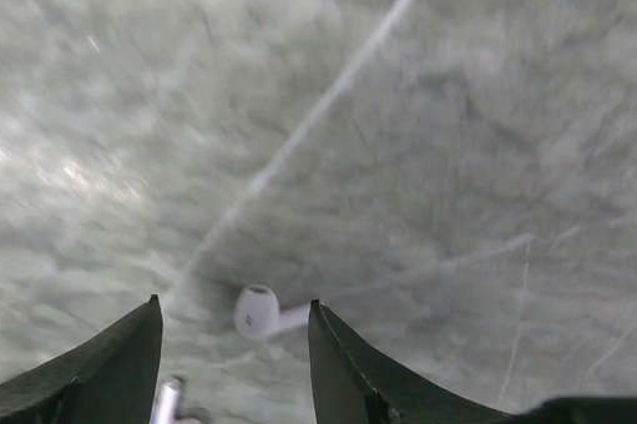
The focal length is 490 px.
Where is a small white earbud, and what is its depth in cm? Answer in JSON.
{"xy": [258, 317], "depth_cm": 17.9}
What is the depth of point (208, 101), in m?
0.152
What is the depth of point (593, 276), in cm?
17.0
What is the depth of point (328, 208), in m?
0.164
